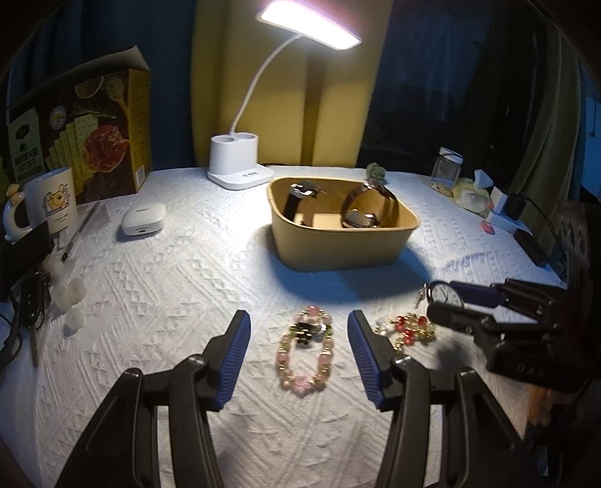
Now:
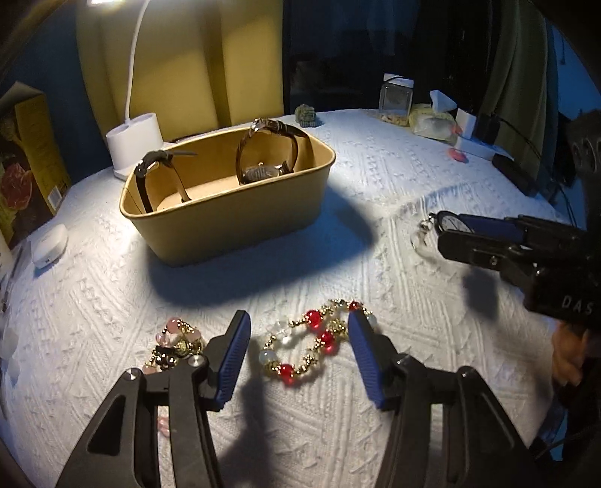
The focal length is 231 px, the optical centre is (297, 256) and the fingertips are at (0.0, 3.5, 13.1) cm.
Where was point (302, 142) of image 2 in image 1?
[392, 204]
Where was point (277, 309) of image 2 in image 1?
[377, 312]
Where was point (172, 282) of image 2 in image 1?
[295, 281]
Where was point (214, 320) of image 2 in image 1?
[335, 313]
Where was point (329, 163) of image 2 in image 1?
[414, 227]
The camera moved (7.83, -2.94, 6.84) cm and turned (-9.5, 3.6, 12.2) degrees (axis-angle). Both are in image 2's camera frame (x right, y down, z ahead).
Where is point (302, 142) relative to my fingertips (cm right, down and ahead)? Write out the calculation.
Match in image 1: (392, 204)
Lens distortion: too large to triangulate
Depth by eye ≈ 19.8 cm
Right of the camera ≈ 0.4 cm
Down from the camera ≈ -10.6 cm
Offset = (right, down, depth) − fingertips = (0.4, -10.6, 19.8) − (0.0, 3.5, 13.1) = (0.4, -14.1, 6.7) cm
Would closing now pinch that exact spot? no
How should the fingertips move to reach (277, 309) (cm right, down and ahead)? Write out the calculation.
Match in image 1: (377, 312)
Lens distortion: too large to triangulate
Depth by eye ≈ 13.9 cm
Right of the camera = (x − centre x) × depth / focal length = (277 − 297) × 13.9 / 231 = -1.2 cm
Down from the camera = (y − centre y) × depth / focal length = (309 − 256) × 13.9 / 231 = 3.2 cm
Offset = (right, down, depth) − fingertips = (-1.2, 3.2, 13.9) − (0.0, 3.5, 13.1) = (-1.2, -0.3, 0.8) cm
Would closing now pinch that exact spot? maybe
